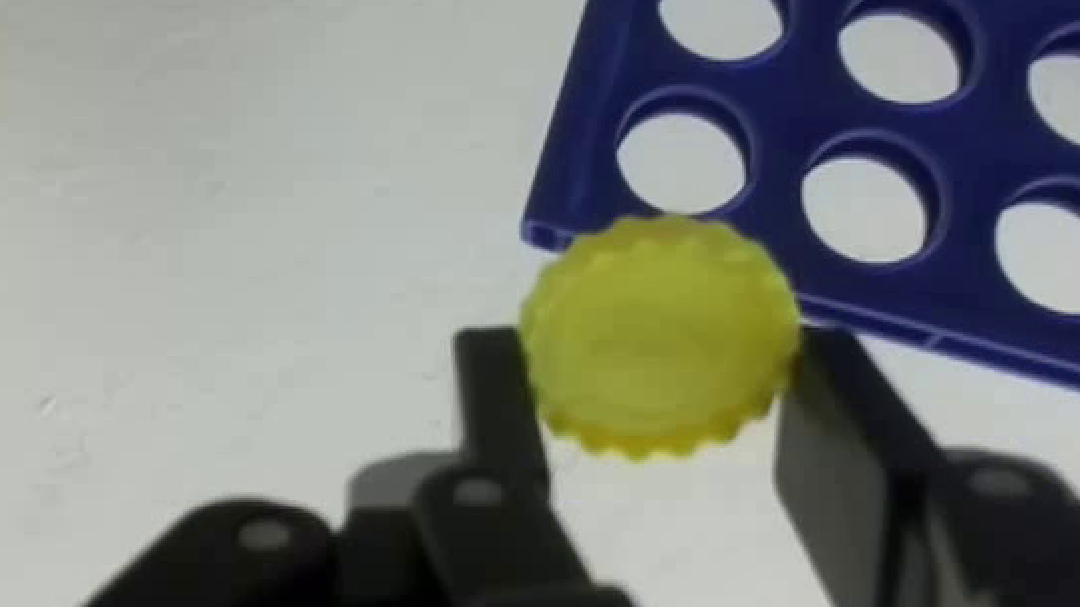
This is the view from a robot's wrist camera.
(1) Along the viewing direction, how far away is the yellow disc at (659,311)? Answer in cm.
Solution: roughly 15.7 centimeters
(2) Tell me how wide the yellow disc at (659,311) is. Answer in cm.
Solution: roughly 3.0 centimeters
